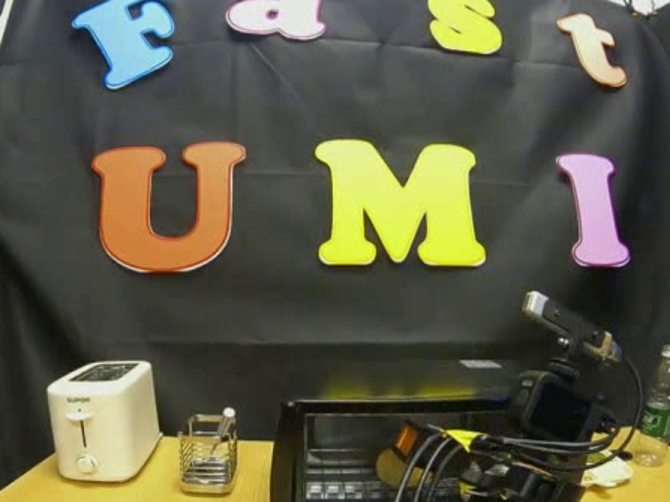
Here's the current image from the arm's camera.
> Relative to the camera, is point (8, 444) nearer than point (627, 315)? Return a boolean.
True
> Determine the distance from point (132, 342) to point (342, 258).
44 cm
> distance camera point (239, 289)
87 cm
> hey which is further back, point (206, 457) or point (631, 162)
Point (631, 162)
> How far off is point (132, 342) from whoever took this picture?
83 cm
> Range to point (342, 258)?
91 cm
